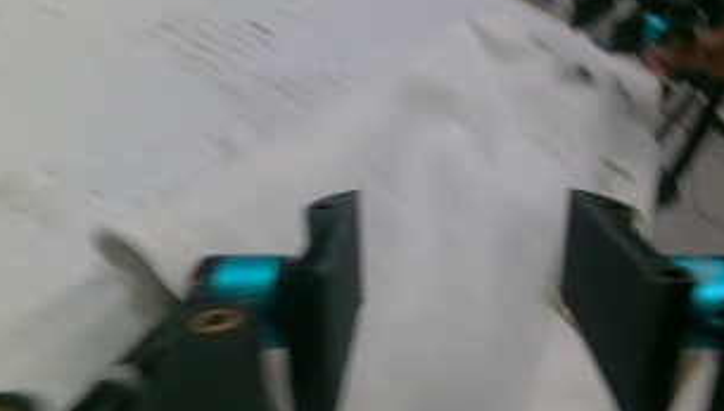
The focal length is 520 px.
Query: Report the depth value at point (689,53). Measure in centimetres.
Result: 36.3
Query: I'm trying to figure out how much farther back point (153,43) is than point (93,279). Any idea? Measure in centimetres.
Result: 10.0
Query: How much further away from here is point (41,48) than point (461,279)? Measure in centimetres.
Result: 3.5
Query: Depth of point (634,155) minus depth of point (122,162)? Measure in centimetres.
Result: 14.3
